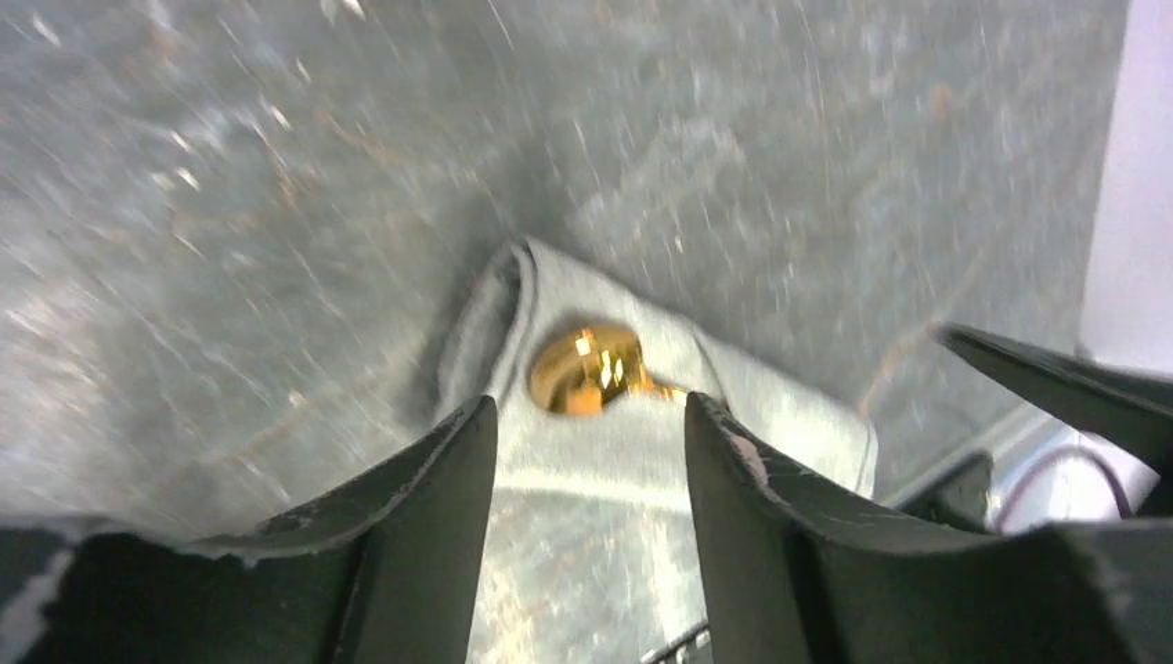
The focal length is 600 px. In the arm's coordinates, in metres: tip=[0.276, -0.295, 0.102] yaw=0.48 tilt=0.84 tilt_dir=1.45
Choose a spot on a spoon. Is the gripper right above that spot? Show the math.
Spoon: pixel (588, 367)
Spot straight below the gripper: (472, 345)
Gap right in the image ≈ 0.035 m
Gap up in the image ≈ -0.008 m
Image right, in the arm's axes = (cos(yaw), sin(yaw)) = (cos(0.48), sin(0.48)) = (0.887, 0.462)
Image up, in the arm's axes = (-sin(yaw), cos(yaw)) = (-0.462, 0.887)
Move = gap right × image right + gap up × image up = 0.035 × (0.887, 0.462) + (-0.008) × (-0.462, 0.887) = (0.035, 0.009) m
Target = tip + move = (0.276, -0.295) + (0.035, 0.009) = (0.311, -0.286) m
Distance to move = √(0.035² + 0.009²) = 0.036 m
Lined up (within 0.02 m)? 0.036 ≥ 0.02, so no
